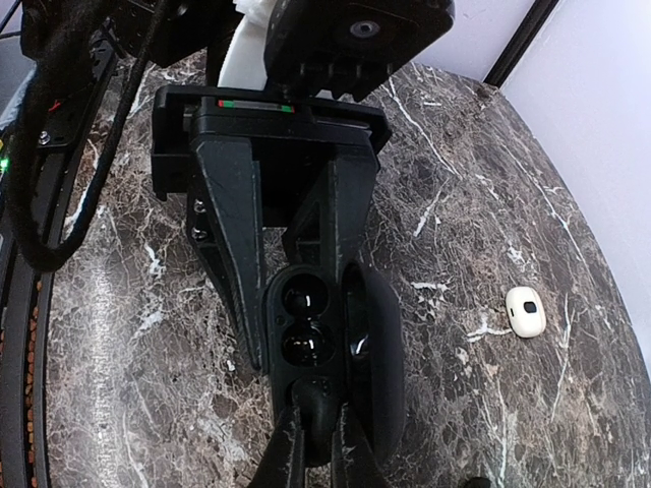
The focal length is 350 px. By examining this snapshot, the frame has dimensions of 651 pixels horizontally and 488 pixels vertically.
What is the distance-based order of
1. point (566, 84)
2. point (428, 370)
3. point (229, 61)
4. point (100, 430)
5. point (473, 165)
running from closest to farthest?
1. point (229, 61)
2. point (100, 430)
3. point (428, 370)
4. point (473, 165)
5. point (566, 84)

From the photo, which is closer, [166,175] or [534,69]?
[166,175]

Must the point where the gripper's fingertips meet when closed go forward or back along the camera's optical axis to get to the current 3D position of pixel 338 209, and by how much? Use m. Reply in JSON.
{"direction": "forward", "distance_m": 0.028}

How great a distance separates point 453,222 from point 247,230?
303mm

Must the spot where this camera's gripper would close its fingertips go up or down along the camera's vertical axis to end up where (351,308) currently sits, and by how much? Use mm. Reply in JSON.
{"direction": "up", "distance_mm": 33}

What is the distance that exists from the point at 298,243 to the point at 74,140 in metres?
0.27

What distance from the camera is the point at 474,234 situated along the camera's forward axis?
0.36 meters

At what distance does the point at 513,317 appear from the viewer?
29.9 cm

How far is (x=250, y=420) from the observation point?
0.21 meters

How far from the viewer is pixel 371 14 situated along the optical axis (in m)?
0.06

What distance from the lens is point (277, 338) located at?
0.330 feet

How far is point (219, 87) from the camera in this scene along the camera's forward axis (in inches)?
4.75

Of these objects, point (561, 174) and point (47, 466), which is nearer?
point (47, 466)

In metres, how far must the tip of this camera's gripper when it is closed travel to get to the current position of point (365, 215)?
0.07

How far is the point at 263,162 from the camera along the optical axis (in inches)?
5.01

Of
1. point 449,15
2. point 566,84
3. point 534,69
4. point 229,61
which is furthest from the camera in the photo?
point 534,69

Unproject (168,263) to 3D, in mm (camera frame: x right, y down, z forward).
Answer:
(-113, 14, 250)

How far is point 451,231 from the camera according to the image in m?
0.35

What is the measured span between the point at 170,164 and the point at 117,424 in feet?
0.57

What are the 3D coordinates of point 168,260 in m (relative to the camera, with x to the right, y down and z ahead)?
(-0.113, 0.012, 0.252)

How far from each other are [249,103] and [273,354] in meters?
0.09

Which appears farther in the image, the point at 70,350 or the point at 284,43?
the point at 70,350

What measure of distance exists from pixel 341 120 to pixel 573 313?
39.2 centimetres

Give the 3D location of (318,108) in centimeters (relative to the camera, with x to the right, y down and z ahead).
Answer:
(0.1, -5.6, 13.6)

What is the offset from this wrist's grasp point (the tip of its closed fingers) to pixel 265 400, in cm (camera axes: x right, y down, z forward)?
(-3.4, 5.3, 12.6)

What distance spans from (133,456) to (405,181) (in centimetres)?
35.6

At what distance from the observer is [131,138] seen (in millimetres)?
302
